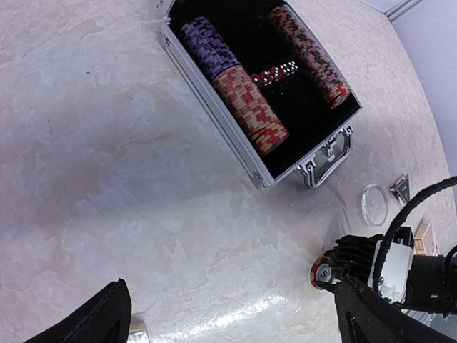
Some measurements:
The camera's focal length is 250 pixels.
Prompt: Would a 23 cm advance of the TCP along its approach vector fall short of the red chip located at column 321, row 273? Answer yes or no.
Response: no

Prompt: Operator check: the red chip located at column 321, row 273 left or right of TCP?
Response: Hmm, right.

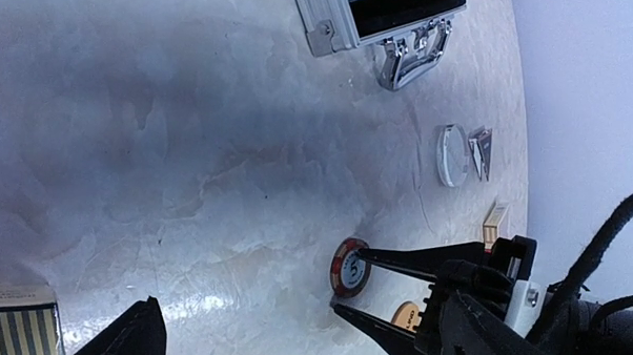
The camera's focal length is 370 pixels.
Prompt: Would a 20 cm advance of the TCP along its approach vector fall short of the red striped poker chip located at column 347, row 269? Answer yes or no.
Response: no

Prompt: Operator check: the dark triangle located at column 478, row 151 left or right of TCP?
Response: Hmm, right.

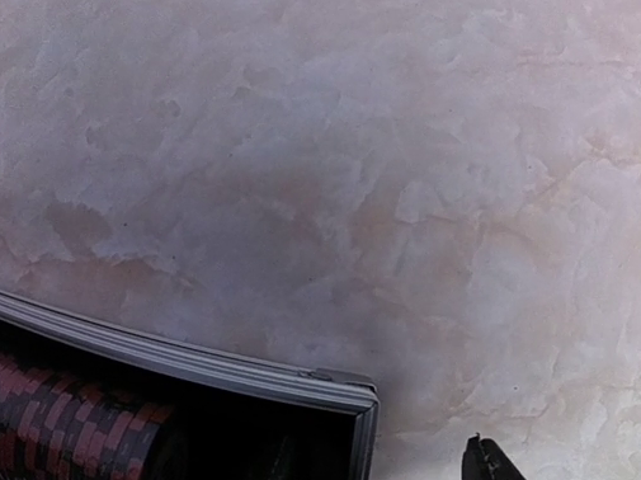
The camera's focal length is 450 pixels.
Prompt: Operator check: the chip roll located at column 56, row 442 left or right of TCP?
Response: Hmm, left.

